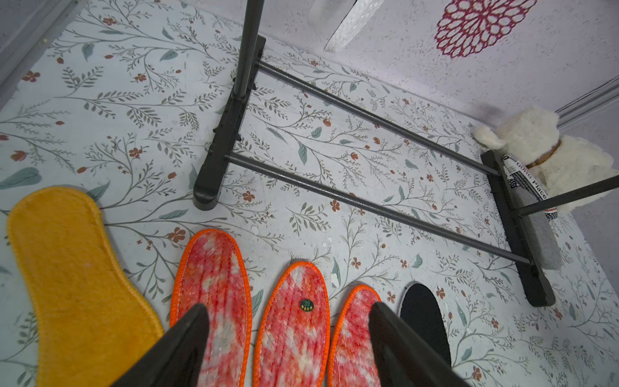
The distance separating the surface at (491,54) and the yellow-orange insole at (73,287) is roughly 0.794 m.
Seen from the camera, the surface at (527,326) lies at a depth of 0.339 m.
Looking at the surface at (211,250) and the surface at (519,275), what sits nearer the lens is the surface at (211,250).
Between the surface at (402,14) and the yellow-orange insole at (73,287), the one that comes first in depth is the yellow-orange insole at (73,287).
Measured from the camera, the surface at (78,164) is 0.232 m away.
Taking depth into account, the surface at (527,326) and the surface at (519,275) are 0.078 m apart.
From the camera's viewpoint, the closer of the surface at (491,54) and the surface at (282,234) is the surface at (282,234).
